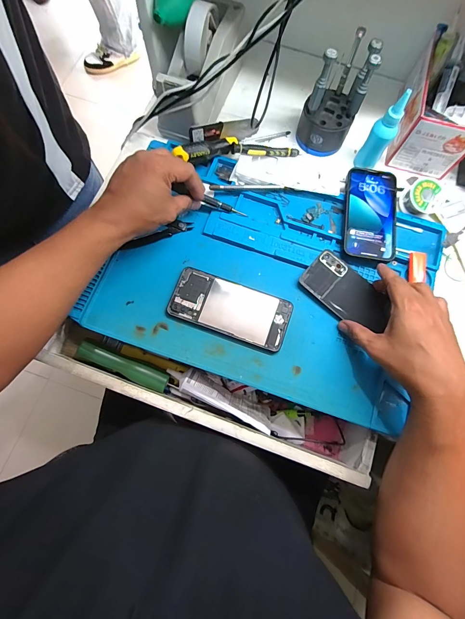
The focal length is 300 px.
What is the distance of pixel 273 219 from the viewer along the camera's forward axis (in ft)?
1.516

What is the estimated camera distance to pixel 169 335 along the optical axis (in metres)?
0.412

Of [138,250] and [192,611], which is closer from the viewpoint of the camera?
[192,611]

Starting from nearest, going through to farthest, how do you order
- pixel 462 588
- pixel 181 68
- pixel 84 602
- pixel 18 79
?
pixel 84 602, pixel 462 588, pixel 18 79, pixel 181 68

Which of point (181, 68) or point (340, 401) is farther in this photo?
point (181, 68)

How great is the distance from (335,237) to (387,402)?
24.1 centimetres

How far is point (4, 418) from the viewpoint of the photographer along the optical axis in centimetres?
106.5

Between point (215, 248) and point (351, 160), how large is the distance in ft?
0.896

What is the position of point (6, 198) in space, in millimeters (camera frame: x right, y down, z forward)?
(-293, -145, 395)

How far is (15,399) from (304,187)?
119.4 cm

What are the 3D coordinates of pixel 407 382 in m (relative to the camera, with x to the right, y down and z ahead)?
(0.186, 0.077, 0.322)

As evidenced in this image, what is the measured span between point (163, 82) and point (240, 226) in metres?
0.218

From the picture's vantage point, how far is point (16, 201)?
410 millimetres

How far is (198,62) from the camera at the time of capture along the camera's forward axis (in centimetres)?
44.6

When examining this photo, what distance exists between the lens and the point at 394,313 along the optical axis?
0.346m

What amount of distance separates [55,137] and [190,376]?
15.35 inches

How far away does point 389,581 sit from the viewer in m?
0.317

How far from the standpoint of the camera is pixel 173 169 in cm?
36.3

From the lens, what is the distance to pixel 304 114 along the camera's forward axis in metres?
0.471

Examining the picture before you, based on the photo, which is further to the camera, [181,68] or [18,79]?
[181,68]

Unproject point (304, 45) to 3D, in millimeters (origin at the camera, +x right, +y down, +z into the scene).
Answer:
(126, -465, 533)

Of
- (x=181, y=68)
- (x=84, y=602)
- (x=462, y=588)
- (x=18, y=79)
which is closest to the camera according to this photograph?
(x=84, y=602)

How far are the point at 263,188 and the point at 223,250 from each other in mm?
122
